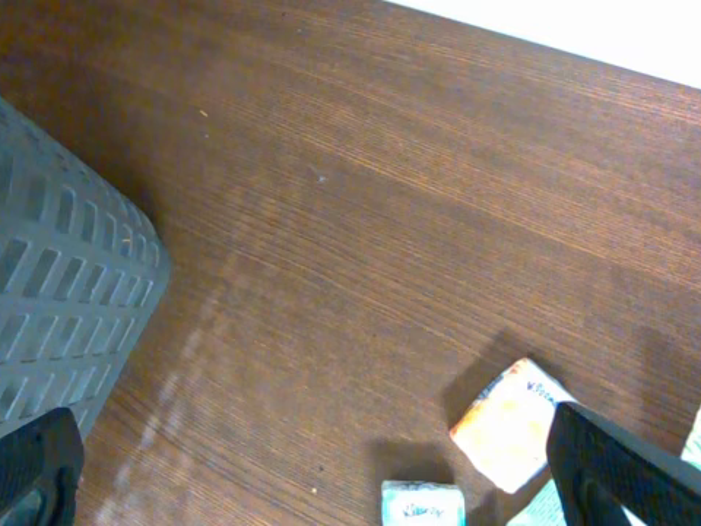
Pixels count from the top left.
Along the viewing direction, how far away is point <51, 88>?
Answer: 17.5 inches
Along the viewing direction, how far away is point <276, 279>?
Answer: 15.1 inches
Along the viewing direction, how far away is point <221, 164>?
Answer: 16.1 inches
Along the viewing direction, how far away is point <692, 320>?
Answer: 13.8 inches
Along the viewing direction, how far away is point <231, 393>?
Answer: 14.6 inches
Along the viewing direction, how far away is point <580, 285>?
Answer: 14.2 inches
